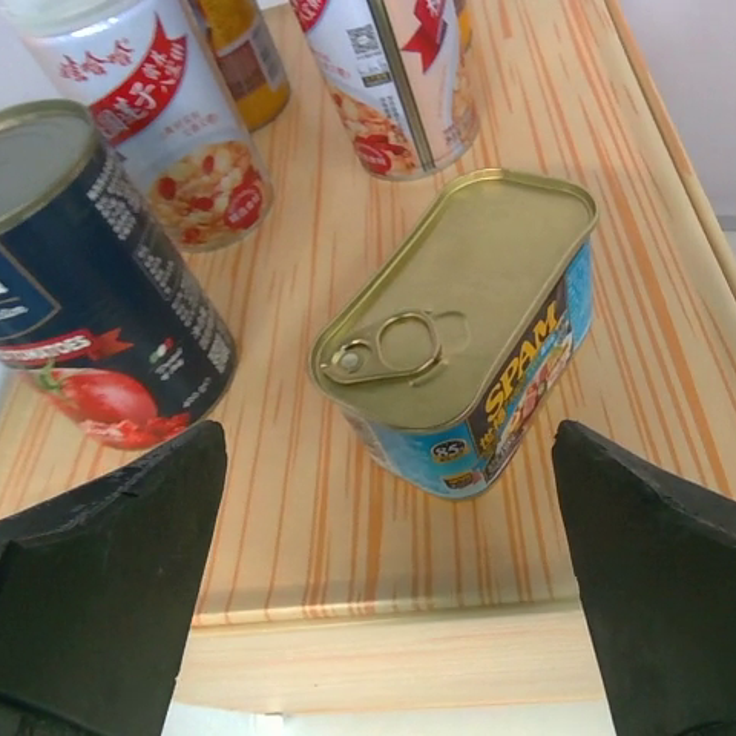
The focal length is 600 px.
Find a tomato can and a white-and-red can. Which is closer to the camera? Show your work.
Tomato can: pixel (31, 241), depth ≈ 16.3 cm
White-and-red can: pixel (388, 54), depth ≈ 24.2 cm
Depths: 16.3 < 24.2
Answer: tomato can
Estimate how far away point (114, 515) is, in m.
0.089
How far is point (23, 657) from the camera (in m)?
0.067
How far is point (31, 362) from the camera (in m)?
0.192
